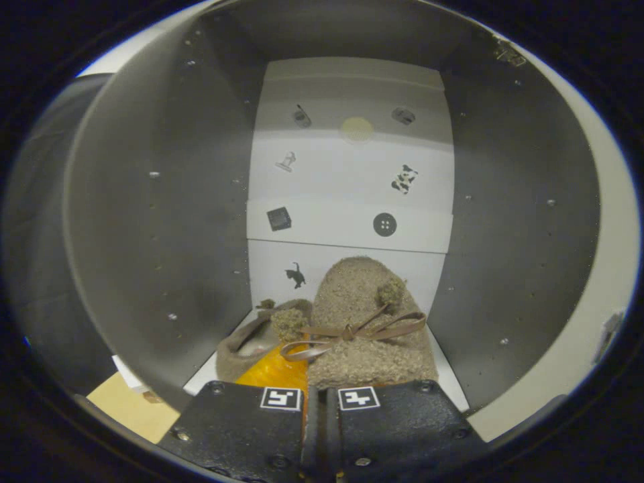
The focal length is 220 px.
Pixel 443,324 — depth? Around 0.302 m.
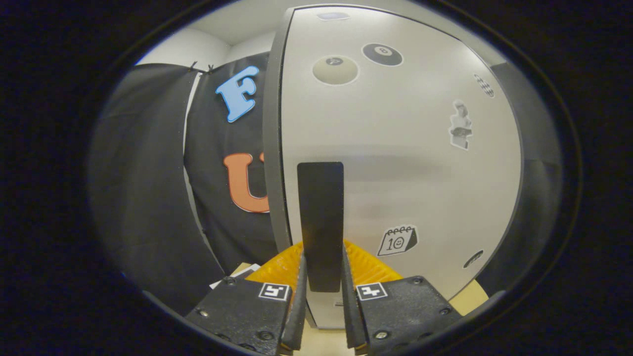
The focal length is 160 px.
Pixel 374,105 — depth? Around 0.143 m.
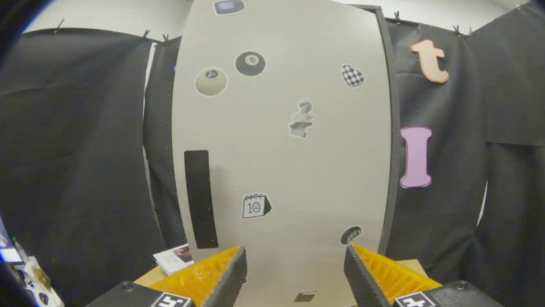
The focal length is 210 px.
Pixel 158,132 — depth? Around 1.076 m.
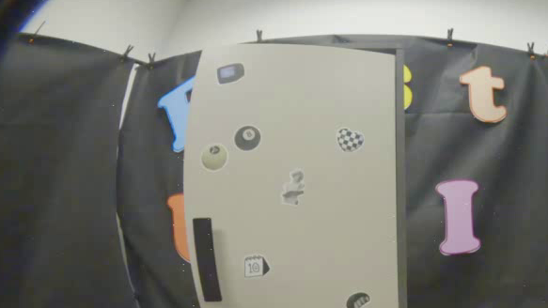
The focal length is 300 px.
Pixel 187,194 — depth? Around 0.489 m.
